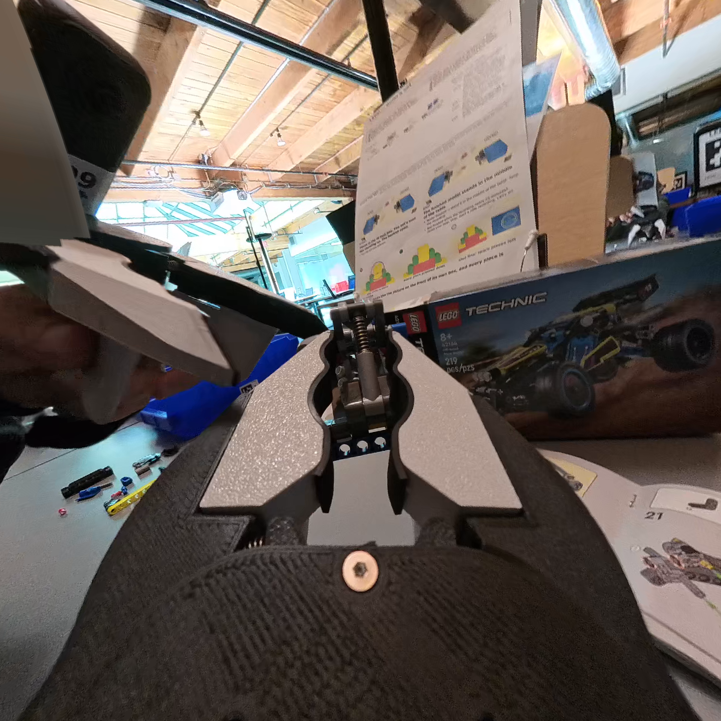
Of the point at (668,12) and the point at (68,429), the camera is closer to the point at (68,429).
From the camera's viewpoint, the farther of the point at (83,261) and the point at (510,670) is the point at (83,261).
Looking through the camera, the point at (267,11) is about 285.0 centimetres away.
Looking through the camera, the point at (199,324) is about 9.2 centimetres away.
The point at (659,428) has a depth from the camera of 23.4 centimetres.
